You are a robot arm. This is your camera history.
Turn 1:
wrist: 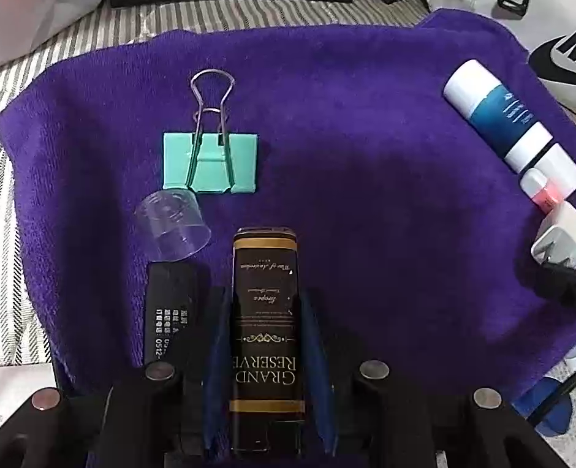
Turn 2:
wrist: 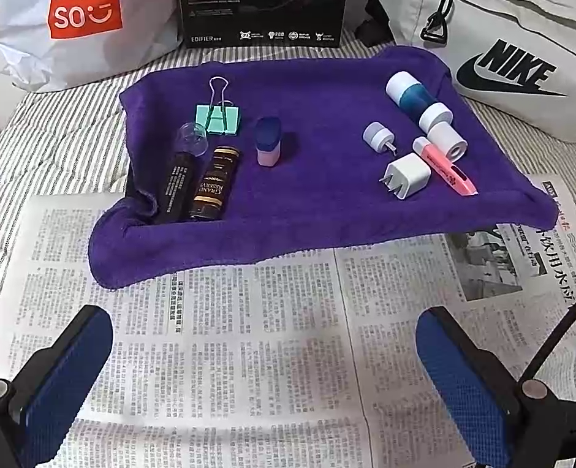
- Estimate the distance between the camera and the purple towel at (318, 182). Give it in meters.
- 0.318 metres
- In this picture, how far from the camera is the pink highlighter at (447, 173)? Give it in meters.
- 0.317 metres
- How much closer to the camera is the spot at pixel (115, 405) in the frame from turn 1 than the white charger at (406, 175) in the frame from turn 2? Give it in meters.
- 0.230 metres
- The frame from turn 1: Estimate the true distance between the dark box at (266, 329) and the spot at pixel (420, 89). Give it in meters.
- 0.198 metres
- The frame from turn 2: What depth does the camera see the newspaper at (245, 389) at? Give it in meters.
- 0.221 metres
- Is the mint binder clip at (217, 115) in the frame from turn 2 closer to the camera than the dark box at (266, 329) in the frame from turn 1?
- Nope
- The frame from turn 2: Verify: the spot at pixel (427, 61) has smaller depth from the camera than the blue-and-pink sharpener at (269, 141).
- Nope
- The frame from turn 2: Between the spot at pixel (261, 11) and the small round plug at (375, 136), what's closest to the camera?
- The small round plug at (375, 136)
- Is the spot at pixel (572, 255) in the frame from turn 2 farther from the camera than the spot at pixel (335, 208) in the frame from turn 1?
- Yep
